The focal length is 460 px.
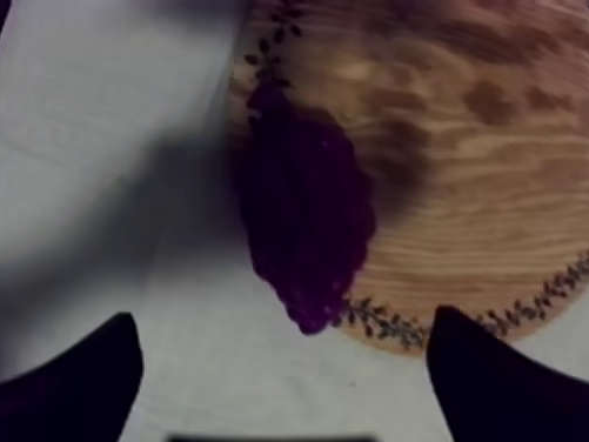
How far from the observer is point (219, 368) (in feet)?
0.910

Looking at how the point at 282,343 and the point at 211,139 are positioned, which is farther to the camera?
the point at 282,343

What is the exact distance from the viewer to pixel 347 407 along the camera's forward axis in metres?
0.298

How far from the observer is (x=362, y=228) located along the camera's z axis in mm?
213

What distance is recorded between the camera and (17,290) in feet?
0.812

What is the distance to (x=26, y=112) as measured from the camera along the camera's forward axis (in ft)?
0.725

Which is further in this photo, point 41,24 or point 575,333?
point 575,333

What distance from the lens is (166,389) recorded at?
278 mm

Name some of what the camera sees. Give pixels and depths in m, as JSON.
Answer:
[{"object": "board", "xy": [506, 153], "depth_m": 0.263}, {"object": "grapes", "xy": [307, 223], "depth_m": 0.207}]

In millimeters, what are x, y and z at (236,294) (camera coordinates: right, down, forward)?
(-34, 43, 265)

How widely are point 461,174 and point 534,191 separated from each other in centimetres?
5.8

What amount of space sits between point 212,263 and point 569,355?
0.292 meters

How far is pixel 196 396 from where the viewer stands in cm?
28.2

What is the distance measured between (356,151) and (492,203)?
0.313 feet

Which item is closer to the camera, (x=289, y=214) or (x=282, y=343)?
(x=289, y=214)

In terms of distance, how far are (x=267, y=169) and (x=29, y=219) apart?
14.8 centimetres

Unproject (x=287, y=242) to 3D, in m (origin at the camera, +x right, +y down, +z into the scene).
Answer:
(-0.003, 0.010, 0.211)

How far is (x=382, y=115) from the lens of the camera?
0.249 m
